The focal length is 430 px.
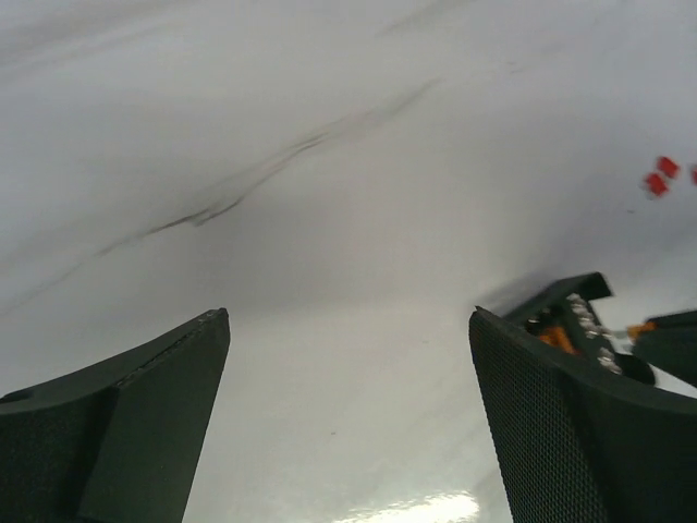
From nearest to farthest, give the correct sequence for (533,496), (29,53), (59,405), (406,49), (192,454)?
(59,405) < (533,496) < (192,454) < (29,53) < (406,49)

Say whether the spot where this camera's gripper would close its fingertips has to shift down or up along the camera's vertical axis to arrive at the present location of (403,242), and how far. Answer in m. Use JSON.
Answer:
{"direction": "up", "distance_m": 0.031}

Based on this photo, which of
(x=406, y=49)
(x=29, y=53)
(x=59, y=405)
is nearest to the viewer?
(x=59, y=405)

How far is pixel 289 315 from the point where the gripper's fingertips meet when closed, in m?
0.098

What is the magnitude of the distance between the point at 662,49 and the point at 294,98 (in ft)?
1.169

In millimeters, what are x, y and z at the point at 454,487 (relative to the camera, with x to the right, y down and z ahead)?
(64, 134, 253)

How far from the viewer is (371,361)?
0.253 meters

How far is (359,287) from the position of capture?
0.850 ft

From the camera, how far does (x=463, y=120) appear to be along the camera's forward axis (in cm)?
30.4

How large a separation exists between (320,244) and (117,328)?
0.388 ft

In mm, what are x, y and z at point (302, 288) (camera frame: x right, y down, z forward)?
(-27, 14, 249)

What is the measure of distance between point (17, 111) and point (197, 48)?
0.103 metres

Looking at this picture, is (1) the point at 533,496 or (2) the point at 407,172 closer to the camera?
(1) the point at 533,496

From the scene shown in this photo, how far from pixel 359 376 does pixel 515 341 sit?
0.501 feet

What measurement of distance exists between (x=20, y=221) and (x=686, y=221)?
47.5 cm

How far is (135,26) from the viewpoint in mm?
248

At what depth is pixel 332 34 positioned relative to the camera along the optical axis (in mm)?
286

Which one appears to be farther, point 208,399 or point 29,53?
point 29,53

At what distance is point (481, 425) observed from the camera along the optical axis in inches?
10.47

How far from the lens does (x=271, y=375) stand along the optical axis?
23.5 cm

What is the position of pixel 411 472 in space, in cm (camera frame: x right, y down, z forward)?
(3.7, 12.2, 24.8)

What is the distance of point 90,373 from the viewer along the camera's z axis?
0.297 ft

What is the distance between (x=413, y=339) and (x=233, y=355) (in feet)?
0.352

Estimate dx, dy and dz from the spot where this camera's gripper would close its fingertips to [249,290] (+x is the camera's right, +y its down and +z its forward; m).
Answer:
(-0.049, -0.003, 0.090)

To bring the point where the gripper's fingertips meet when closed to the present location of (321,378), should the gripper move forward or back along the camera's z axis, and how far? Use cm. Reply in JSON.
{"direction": "forward", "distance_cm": 9.3}

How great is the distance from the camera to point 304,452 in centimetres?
23.2

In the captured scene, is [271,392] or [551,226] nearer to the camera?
[271,392]
